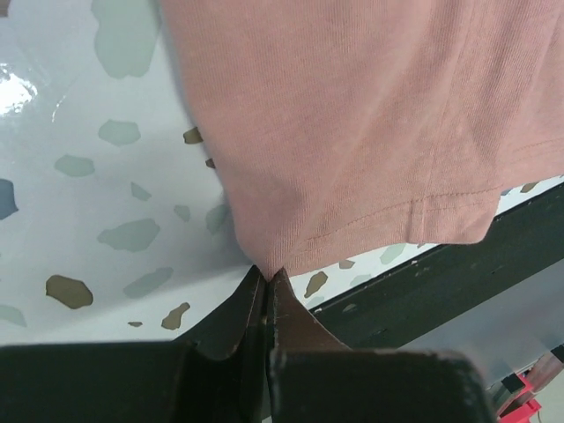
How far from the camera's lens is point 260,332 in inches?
3.13

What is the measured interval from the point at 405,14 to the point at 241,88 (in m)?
0.057

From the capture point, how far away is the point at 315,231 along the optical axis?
15.1cm

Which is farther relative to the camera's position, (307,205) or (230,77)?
(307,205)

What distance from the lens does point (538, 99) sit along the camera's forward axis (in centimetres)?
15.5

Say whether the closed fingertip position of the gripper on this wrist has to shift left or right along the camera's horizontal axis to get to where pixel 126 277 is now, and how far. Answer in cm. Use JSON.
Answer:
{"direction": "left", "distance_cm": 5.4}

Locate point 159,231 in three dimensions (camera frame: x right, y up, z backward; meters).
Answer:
(-0.047, -0.006, -0.125)

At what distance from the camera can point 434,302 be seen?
0.850ft

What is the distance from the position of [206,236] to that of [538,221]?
24.2 centimetres

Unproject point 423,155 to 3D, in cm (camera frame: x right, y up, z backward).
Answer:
(6.0, 2.6, -15.2)

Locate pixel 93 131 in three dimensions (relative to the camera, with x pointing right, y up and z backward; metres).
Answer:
(-0.054, 0.023, -0.095)

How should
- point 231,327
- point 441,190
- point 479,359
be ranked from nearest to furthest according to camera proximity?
point 231,327 → point 441,190 → point 479,359

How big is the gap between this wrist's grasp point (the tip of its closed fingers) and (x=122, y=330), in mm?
70

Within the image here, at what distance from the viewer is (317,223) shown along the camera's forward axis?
0.483 feet

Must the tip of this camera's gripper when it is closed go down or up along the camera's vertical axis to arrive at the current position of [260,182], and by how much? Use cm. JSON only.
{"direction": "up", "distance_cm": 3.6}

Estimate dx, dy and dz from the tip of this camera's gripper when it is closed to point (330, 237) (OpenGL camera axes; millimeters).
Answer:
(28, 14, -11)

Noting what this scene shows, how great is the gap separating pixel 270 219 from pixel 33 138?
0.076 m

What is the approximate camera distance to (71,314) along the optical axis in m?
0.133

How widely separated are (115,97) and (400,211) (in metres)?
0.131

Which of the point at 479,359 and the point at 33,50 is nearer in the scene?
the point at 33,50

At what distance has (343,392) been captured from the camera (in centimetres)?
3.0

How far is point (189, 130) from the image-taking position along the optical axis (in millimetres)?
106

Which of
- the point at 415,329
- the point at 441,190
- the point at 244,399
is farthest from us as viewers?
the point at 415,329

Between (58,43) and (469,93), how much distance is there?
0.470 ft

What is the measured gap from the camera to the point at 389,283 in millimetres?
216

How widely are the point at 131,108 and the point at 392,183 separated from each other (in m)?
0.110

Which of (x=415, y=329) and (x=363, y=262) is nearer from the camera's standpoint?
(x=363, y=262)
